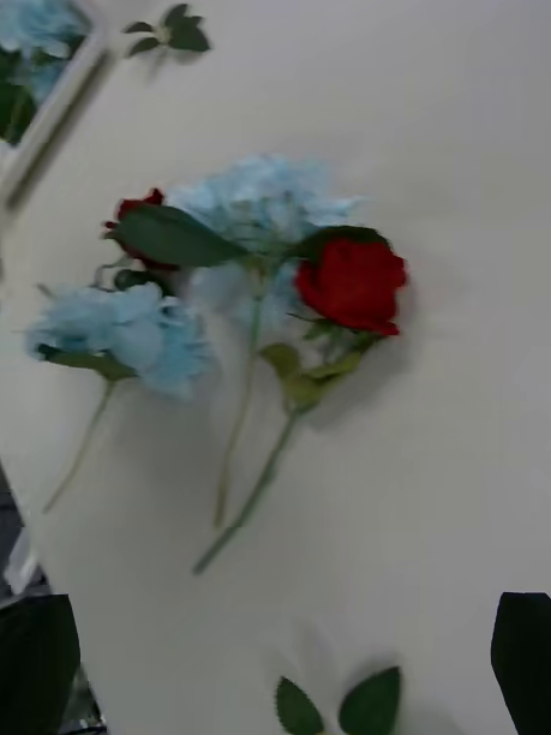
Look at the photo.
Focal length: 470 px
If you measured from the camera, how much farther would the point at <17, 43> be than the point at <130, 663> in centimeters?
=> Approximately 24.5 centimeters.
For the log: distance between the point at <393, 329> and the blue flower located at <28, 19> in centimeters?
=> Approximately 70.2 centimeters.
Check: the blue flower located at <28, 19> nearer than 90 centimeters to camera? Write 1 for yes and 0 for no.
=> 1
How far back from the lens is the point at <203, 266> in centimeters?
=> Approximately 33.9 centimeters.
